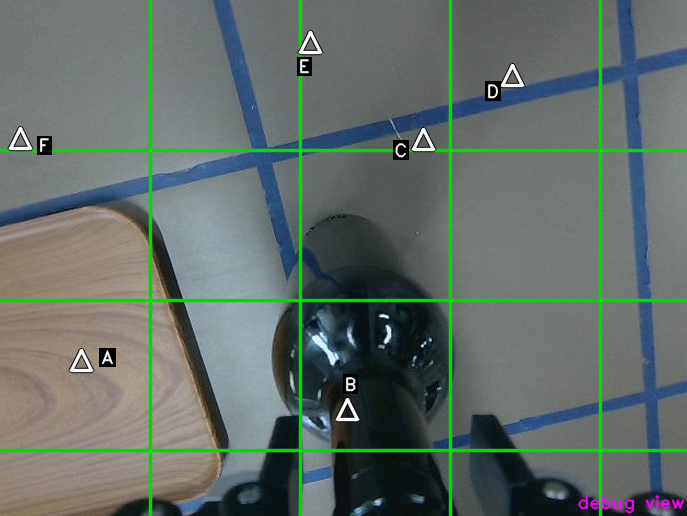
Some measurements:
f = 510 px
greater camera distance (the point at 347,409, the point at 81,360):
point at 81,360
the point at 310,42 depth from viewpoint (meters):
0.312
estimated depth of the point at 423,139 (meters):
0.330
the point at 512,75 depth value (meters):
0.323
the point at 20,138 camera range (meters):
0.317
